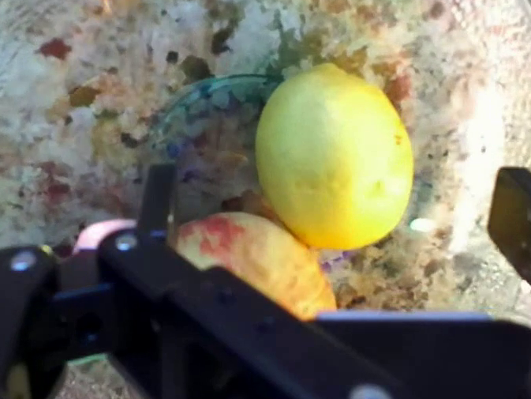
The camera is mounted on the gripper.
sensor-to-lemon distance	8 in.
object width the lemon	2 in.
